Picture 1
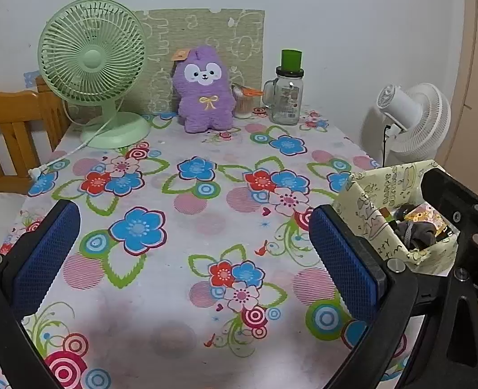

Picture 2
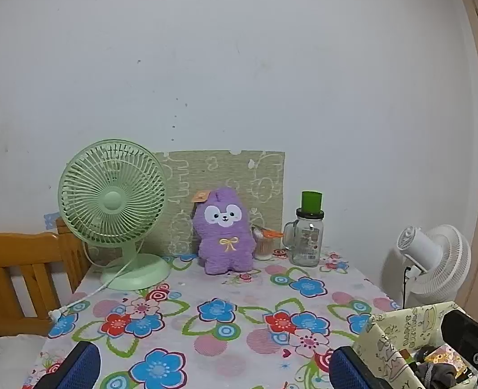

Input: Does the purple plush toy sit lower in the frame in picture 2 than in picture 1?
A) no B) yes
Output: B) yes
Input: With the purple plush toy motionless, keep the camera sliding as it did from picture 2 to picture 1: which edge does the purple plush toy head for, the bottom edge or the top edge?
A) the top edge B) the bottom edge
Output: A) the top edge
